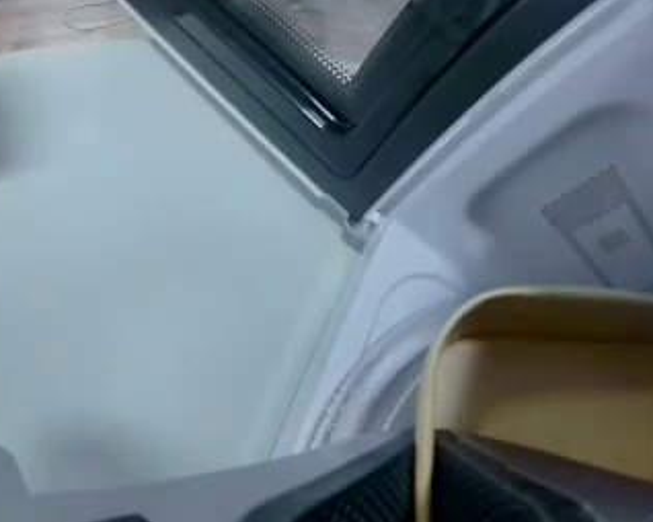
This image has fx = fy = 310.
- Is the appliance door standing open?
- Yes, it's open.
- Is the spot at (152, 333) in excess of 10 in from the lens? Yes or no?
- No.
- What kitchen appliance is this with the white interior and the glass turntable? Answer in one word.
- Microwave
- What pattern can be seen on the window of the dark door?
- A mesh of tiny dots
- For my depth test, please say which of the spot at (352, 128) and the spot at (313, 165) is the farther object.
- The spot at (313, 165).
